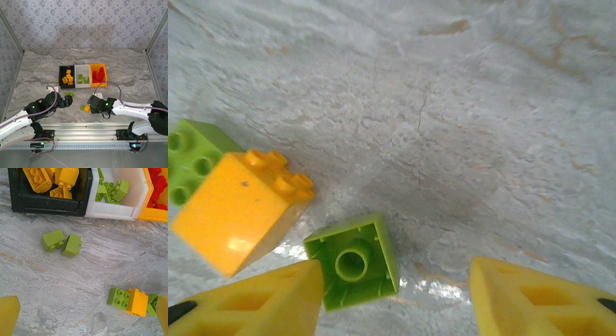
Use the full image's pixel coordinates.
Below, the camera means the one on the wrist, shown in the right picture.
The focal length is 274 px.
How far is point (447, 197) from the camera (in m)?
0.130
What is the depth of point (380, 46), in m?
0.129
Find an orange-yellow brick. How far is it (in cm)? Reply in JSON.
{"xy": [237, 210], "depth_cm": 10.3}
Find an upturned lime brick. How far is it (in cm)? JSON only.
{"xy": [353, 261], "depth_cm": 12.1}
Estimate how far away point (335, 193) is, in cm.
13.3
